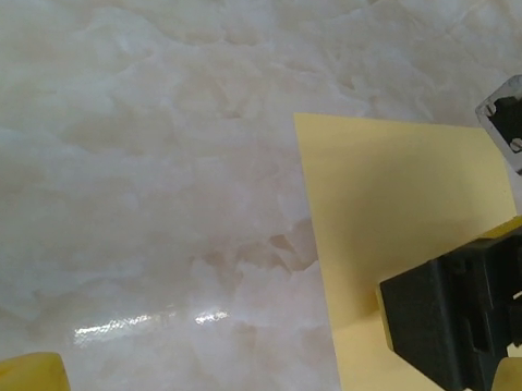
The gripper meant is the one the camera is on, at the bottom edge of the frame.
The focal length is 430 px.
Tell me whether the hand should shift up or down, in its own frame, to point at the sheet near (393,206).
Go down.
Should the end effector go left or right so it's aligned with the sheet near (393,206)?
Pretty sure it's right.
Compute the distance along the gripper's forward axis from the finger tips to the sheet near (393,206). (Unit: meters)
The sheet near (393,206) is 0.170 m ahead.
